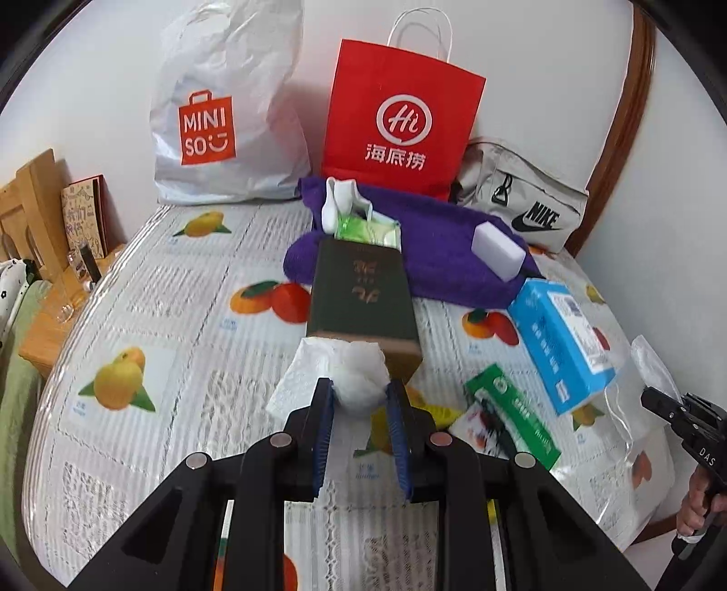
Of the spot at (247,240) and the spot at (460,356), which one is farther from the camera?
The spot at (247,240)

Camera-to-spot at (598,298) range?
Around 447mm

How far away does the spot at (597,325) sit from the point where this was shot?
Around 374mm

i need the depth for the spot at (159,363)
Around 194mm

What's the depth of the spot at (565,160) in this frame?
Around 487mm

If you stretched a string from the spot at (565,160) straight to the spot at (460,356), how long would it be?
Around 656mm

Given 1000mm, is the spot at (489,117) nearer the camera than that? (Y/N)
Y

